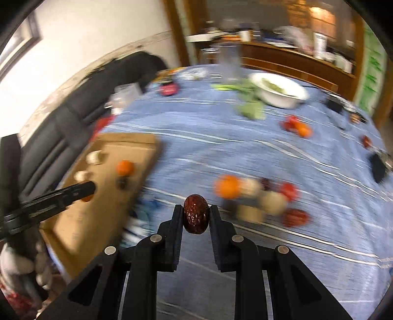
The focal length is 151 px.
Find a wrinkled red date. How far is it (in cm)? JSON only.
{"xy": [196, 213], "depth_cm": 11.1}
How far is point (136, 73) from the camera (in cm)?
100.1
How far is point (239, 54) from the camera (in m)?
0.32
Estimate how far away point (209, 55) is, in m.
0.37
